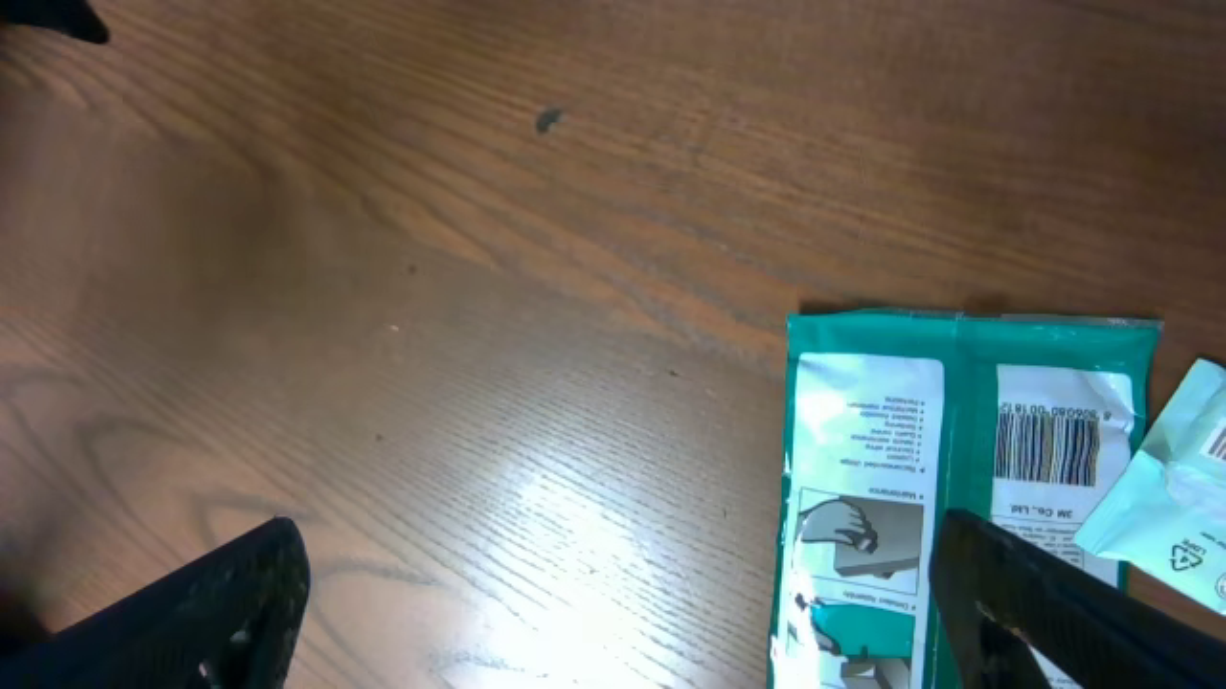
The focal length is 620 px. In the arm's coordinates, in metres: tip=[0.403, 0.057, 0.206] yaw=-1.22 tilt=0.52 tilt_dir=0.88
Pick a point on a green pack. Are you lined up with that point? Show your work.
Green pack: pixel (960, 412)
Going straight down, the gripper lands at: (733, 420)
Error right in the image ≈ 0.095 m
Error up in the image ≈ 0.009 m
Image right, in the arm's axes = (cos(yaw), sin(yaw)) = (cos(-1.22), sin(-1.22)) = (0.344, -0.939)
Image up, in the arm's axes = (-sin(yaw), cos(yaw)) = (0.939, 0.344)
Move = error right × image right + error up × image up = 0.095 × (0.344, -0.939) + 0.009 × (0.939, 0.344) = (0.041, -0.086) m
Goal = tip + move = (0.403, 0.057) + (0.041, -0.086) = (0.444, -0.029) m
Distance to move = √(0.041² + (-0.086)²) = 0.095 m
Lined up (within 0.02 m)? 0.095 ≥ 0.02, so no
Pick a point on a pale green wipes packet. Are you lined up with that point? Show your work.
Pale green wipes packet: pixel (1156, 525)
Going straight down, the gripper lands at: (733, 420)
Error right in the image ≈ 0.160 m
Error up in the image ≈ -0.032 m
Image right, in the arm's axes = (cos(yaw), sin(yaw)) = (cos(-1.22), sin(-1.22)) = (0.344, -0.939)
Image up, in the arm's axes = (-sin(yaw), cos(yaw)) = (0.939, 0.344)
Move = error right × image right + error up × image up = 0.160 × (0.344, -0.939) + (-0.032) × (0.939, 0.344) = (0.025, -0.161) m
Goal = tip + move = (0.403, 0.057) + (0.025, -0.161) = (0.428, -0.104) m
Distance to move = √(0.025² + (-0.161)²) = 0.163 m
Lined up (within 0.02 m)? 0.163 ≥ 0.02, so no
